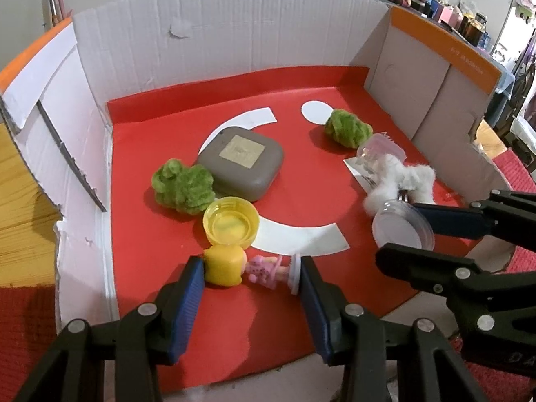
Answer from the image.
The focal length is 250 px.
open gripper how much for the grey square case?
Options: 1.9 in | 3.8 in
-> 1.9 in
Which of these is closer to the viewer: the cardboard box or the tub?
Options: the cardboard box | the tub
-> the tub
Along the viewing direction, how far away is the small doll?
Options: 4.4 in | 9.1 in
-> 4.4 in
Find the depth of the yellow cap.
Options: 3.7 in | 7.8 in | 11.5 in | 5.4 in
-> 5.4 in
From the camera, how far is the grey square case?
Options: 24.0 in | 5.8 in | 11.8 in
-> 5.8 in
